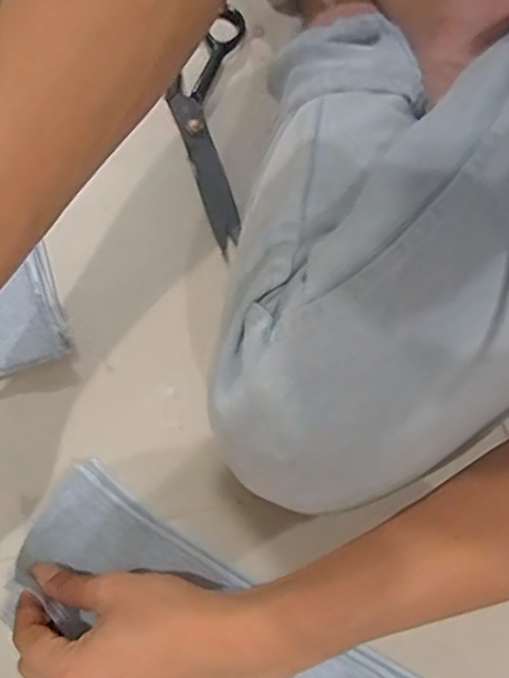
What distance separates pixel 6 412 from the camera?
1.404 ft

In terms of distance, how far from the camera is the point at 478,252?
0.34 m

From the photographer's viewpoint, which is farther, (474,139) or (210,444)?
(210,444)

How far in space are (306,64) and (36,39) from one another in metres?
0.20

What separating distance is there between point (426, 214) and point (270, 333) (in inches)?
3.90

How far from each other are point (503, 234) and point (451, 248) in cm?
2.9

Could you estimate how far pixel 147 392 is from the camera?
441 millimetres

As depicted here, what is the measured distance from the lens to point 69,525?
398 mm

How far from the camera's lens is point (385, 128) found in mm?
411

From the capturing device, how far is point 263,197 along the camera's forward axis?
1.308ft

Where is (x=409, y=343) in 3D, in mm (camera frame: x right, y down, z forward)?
(73, 4, 324)

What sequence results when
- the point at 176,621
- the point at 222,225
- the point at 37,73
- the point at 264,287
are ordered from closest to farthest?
the point at 37,73 → the point at 176,621 → the point at 264,287 → the point at 222,225

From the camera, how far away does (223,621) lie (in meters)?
0.30

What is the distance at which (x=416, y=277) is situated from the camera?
1.104 ft

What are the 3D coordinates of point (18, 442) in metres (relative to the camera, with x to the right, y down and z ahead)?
(-0.159, 0.070, 0.423)

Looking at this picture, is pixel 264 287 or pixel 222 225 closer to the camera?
pixel 264 287

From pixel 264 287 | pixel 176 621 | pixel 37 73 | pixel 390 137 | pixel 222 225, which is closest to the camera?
pixel 37 73

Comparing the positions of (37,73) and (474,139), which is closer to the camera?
(37,73)

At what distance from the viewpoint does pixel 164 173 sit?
49.3 centimetres

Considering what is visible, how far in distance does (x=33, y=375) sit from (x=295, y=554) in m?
0.21

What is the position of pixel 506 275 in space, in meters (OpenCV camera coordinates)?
(0.123, -0.028, 0.344)

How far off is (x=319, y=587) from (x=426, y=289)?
154 mm

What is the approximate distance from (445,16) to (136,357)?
0.945 feet
